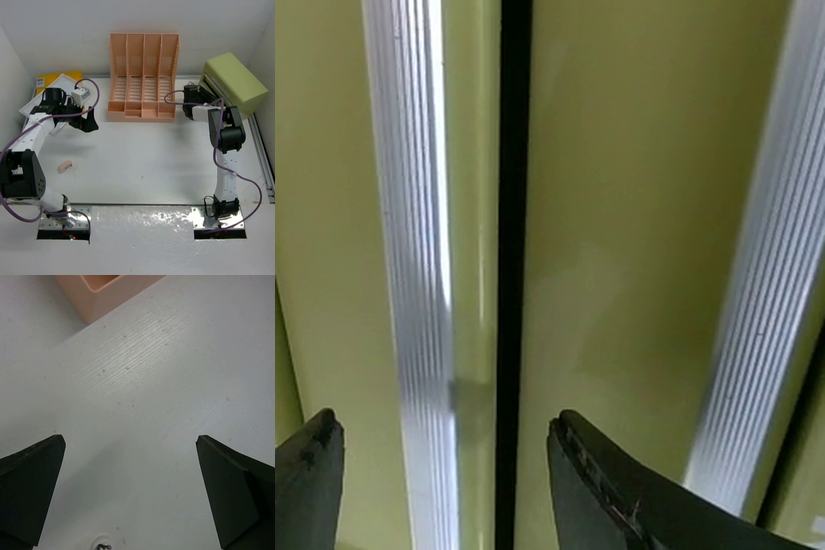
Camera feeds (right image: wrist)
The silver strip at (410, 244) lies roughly 1.7 inches from the fingertips.
